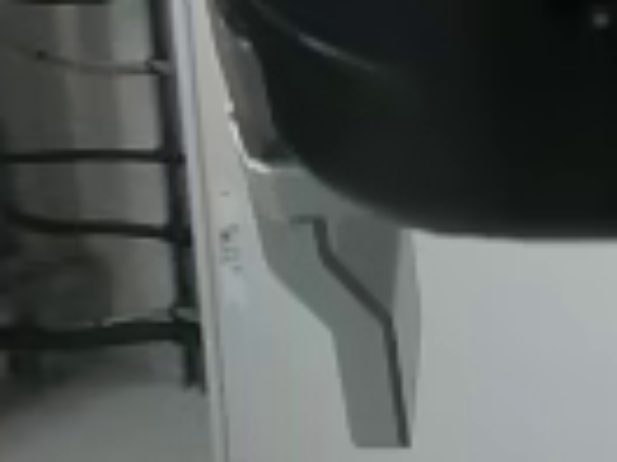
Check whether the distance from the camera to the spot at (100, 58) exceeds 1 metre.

yes

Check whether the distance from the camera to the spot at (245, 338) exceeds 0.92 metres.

yes

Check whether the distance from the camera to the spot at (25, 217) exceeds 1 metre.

yes

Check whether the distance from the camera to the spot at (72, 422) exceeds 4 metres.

no

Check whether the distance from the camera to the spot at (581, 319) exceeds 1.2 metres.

yes

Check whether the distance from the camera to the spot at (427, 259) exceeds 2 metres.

no

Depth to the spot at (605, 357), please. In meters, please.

around 1.50 metres

